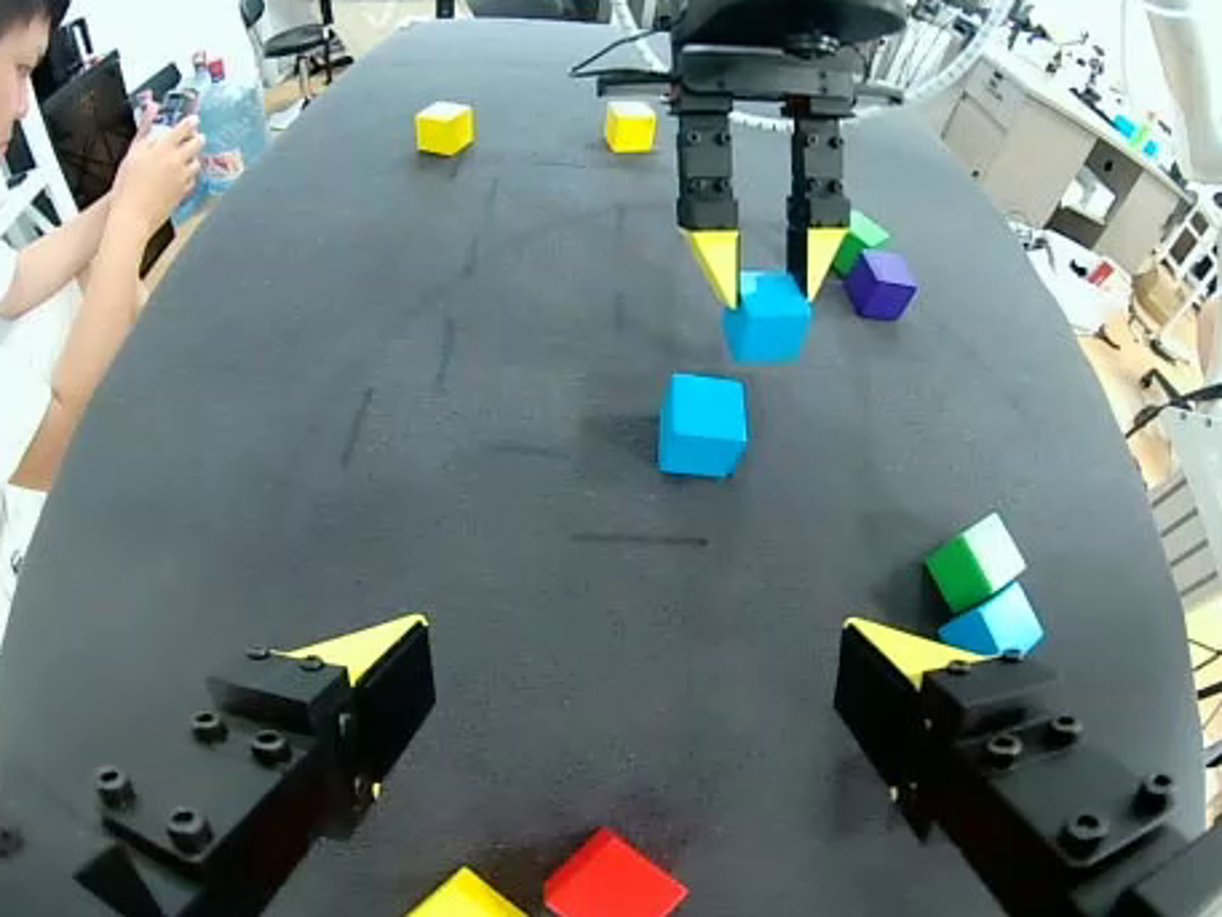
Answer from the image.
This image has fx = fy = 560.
Counting pixel rows from the top of the image, which of the blue cube at pixel (704, 415) or the green cube at pixel (977, 562) has the higher row index?
the green cube
If someone meant to list the blue cube at pixel (704, 415) and the green cube at pixel (977, 562) from right to left but mistakenly went left to right, which would they name first, the green cube at pixel (977, 562) or the blue cube at pixel (704, 415)?
the blue cube
Placing a thin print of this photo face down on a lightbox and looking down through the paper, which side would the green cube at pixel (977, 562) appear on: right or left?
left
If someone wrongly assumed the green cube at pixel (977, 562) and the yellow cube at pixel (442, 126) were equally far from the camera, would they overestimate or underestimate how big the green cube at pixel (977, 562) is compared with the yellow cube at pixel (442, 126)?
overestimate
Counting pixel rows from the top of the image, which of the green cube at pixel (977, 562) or the yellow cube at pixel (442, 126) has the lower row index?
the yellow cube
